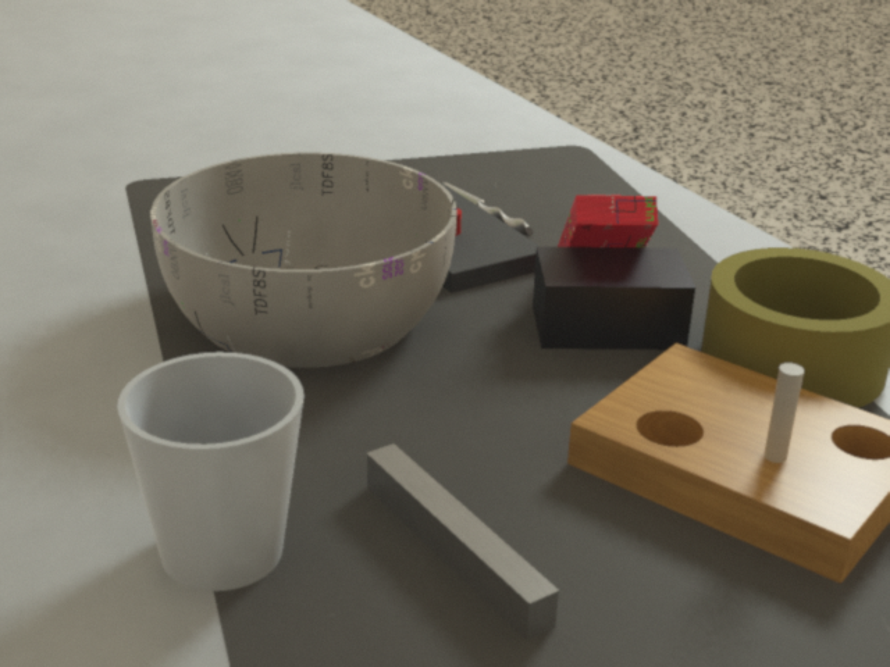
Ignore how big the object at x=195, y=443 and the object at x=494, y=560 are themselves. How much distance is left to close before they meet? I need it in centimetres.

Around 4.8 cm.

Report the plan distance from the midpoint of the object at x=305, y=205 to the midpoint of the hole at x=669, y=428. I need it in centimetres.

Around 23.5 cm.

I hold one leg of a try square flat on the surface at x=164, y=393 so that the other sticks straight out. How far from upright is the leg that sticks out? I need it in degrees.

Around 82°.

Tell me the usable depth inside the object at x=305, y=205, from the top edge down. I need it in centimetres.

Around 6.5 cm.

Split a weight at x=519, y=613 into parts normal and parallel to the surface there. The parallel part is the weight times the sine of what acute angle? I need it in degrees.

Around 90°.

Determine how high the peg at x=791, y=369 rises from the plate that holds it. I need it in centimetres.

Around 4.6 cm.

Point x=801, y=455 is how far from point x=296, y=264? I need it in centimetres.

Around 34.0 cm.

